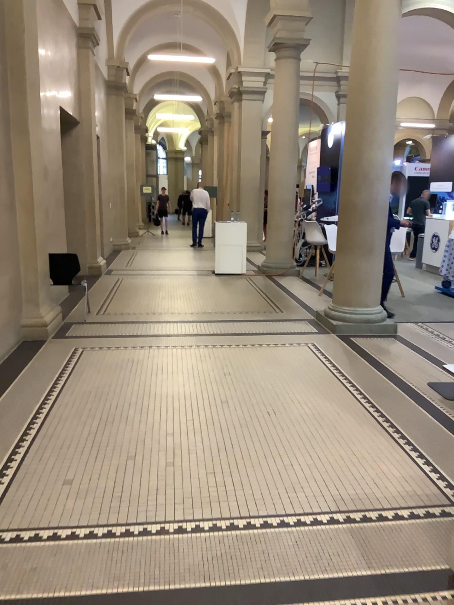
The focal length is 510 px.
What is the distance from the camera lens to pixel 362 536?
2275 mm

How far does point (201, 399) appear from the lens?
12.3 feet

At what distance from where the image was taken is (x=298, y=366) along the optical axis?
14.7 feet

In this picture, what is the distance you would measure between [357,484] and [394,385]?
5.14 feet

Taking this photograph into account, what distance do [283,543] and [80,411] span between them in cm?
181

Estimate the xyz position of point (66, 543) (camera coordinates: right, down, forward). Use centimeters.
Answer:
(-69, 108, 220)

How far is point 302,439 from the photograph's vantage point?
10.3ft

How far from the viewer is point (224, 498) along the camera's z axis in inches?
100

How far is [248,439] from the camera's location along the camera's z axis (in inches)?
124

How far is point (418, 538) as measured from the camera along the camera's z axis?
2.27 metres

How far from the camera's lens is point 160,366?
4.44 m

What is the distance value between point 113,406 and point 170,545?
1519 millimetres

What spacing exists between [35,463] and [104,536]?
0.79 metres

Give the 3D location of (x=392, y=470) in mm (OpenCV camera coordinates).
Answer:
(929, 974, 2826)

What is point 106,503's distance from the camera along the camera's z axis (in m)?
2.48

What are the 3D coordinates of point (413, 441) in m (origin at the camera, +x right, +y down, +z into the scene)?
(1.17, 0.91, 3.14)
